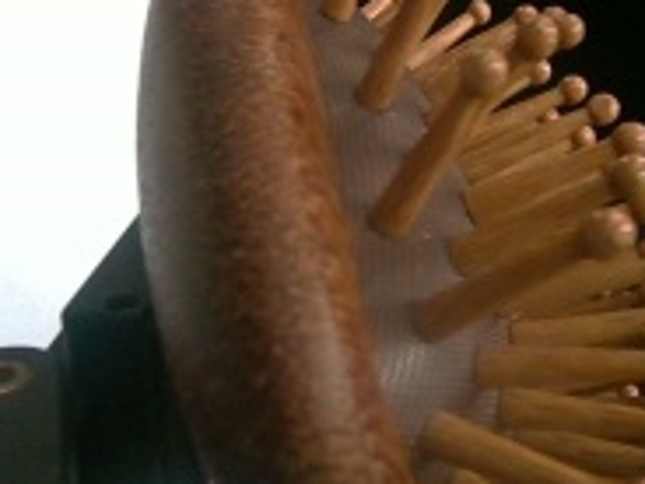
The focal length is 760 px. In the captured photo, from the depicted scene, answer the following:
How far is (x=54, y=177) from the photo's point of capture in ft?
0.96

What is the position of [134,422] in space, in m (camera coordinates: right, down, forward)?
(-0.019, 0.018, 0.079)

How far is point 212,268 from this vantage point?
0.06 meters

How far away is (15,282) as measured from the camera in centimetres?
25.5

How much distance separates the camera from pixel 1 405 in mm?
70

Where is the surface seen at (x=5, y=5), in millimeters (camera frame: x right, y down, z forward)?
(-136, -102, 328)

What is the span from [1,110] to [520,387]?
0.870 feet

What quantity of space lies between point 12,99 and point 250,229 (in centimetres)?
27.5

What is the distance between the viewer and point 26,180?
28.3 cm

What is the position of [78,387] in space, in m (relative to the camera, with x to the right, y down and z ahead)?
(-0.024, 0.014, 0.076)

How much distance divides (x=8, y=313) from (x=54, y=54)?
13.6 centimetres

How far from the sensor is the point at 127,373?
0.08m

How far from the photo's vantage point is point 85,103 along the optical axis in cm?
32.8

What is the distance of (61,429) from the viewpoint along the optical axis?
6.7 cm

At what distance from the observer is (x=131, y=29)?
1.255 feet
